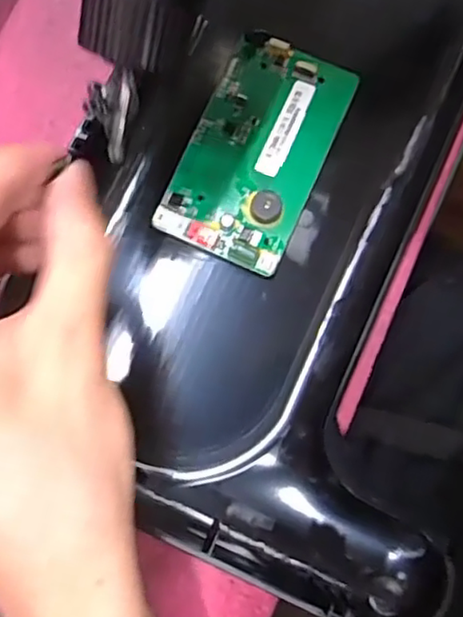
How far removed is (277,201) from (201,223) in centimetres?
3.5

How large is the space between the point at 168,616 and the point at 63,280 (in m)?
0.168

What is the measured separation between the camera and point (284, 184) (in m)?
0.295

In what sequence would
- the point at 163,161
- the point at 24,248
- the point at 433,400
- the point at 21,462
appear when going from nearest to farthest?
the point at 21,462 → the point at 24,248 → the point at 163,161 → the point at 433,400

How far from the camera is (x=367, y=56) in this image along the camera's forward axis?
1.291ft

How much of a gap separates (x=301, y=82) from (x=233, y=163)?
5.1 centimetres

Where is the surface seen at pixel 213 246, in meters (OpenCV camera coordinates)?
(-0.008, -0.028, 0.289)

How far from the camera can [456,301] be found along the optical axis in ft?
1.585

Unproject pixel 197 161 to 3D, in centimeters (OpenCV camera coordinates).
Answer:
(-1.6, -6.8, 29.5)

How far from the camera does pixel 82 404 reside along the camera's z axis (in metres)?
0.163

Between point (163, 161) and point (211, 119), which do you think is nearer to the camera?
point (211, 119)

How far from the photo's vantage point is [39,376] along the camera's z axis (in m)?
0.157

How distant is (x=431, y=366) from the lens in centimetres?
47.2

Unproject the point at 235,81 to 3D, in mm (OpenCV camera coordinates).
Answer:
(2, -107, 304)

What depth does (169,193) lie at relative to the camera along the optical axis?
0.957 feet

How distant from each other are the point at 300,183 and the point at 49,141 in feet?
0.399

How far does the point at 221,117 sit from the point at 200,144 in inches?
0.64

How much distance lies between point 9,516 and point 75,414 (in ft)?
0.095

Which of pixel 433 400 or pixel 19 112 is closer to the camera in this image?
pixel 19 112

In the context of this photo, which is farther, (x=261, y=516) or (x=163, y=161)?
(x=163, y=161)

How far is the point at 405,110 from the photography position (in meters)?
0.402

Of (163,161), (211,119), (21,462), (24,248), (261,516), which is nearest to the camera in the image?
(21,462)

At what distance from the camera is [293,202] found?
294 millimetres
